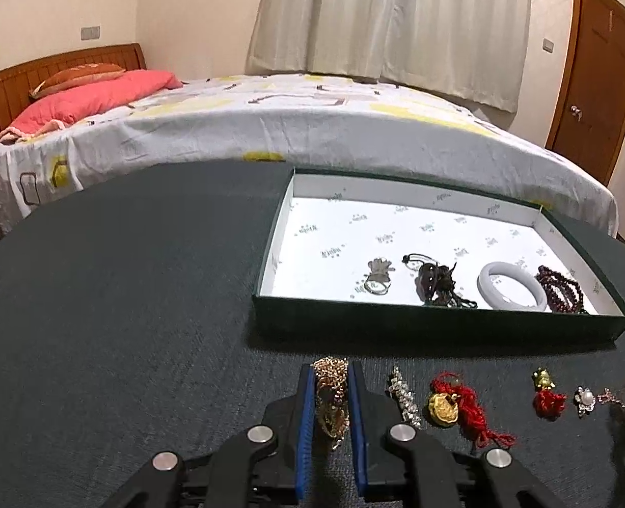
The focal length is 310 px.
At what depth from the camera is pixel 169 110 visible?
586 mm

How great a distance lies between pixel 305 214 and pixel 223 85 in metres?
1.11

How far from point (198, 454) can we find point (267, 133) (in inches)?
20.62

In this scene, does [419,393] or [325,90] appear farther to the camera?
[325,90]

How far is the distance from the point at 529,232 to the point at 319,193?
27.0cm

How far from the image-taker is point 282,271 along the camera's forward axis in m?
0.24

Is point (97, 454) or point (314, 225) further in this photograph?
point (314, 225)

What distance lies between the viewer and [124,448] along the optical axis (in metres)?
0.12

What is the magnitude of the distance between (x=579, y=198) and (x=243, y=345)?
2.380 feet

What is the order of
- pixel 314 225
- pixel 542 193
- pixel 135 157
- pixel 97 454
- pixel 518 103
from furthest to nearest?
pixel 518 103 → pixel 135 157 → pixel 542 193 → pixel 314 225 → pixel 97 454

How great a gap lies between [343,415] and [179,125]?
0.61m

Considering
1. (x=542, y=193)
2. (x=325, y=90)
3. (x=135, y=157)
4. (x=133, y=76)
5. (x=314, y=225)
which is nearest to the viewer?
(x=314, y=225)

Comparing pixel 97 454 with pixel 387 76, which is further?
pixel 387 76

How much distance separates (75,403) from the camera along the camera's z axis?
132mm

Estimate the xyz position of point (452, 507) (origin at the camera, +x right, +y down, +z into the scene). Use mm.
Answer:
(27, 48, 41)

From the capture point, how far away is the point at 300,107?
53.5cm

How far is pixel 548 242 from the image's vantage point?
12.15 inches

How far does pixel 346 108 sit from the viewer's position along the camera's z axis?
552 millimetres

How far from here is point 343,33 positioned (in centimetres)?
145.1

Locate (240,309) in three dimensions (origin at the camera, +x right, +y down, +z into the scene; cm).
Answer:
(-5.0, 3.7, 20.8)

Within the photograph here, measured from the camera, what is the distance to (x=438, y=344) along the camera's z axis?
0.18 meters

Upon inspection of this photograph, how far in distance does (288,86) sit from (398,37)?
39.08 inches

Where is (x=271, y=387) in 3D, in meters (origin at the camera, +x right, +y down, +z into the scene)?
(-0.023, 0.072, 0.158)
